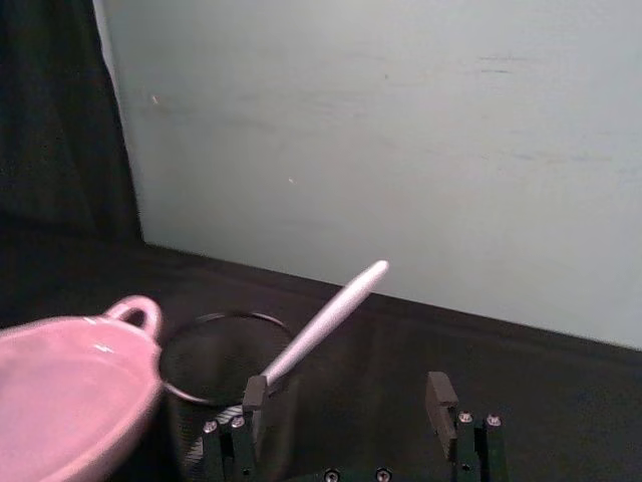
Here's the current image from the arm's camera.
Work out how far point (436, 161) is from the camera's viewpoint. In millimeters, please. 716 mm
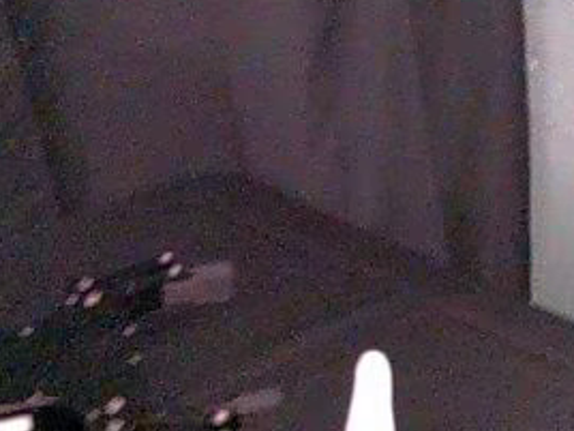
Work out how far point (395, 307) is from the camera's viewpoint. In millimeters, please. 596 mm
